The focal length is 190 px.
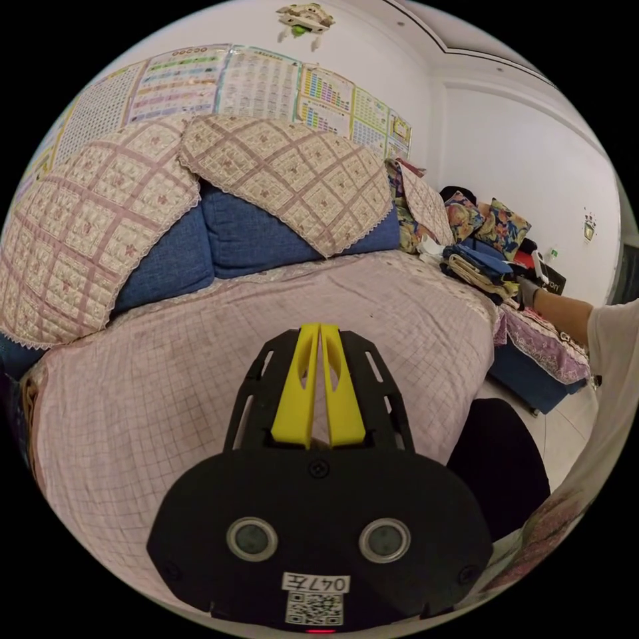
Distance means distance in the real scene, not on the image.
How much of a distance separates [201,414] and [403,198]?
2257mm

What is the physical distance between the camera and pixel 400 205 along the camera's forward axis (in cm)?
162.3

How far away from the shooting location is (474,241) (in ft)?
7.325

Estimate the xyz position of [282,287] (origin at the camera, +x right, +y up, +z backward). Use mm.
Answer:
(-166, 163, -789)

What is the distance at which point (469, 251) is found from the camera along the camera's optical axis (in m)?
1.117

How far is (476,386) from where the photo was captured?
0.504 meters

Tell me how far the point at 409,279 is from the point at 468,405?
2.673 ft

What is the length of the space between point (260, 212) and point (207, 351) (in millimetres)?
696

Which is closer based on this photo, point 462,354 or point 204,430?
point 204,430

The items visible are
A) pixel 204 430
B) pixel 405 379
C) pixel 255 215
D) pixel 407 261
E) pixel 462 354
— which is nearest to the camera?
pixel 204 430

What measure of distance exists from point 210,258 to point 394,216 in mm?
1489

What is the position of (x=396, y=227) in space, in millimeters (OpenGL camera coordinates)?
(676, 880, -1471)

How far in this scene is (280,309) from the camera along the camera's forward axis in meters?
0.673

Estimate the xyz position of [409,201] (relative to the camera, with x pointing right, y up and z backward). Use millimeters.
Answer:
(909, 1282, -1565)

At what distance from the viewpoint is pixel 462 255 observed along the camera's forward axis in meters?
1.141

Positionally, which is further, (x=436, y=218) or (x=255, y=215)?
(x=436, y=218)

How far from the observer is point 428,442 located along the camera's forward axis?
0.346m

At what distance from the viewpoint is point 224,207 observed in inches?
28.60

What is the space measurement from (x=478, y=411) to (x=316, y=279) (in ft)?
2.770

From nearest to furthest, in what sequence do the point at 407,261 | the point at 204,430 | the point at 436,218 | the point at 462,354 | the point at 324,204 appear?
the point at 204,430 → the point at 462,354 → the point at 324,204 → the point at 407,261 → the point at 436,218

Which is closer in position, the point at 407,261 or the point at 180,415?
the point at 180,415

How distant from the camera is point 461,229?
222.5 centimetres

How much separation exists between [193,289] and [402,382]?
0.926 meters
